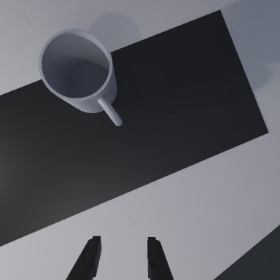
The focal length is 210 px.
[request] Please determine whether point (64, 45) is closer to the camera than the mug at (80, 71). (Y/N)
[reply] Y
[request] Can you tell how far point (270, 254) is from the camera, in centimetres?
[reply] 51.2 cm
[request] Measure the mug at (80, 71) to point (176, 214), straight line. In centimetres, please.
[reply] 26.2 cm
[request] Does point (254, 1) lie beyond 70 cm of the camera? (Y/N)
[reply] N
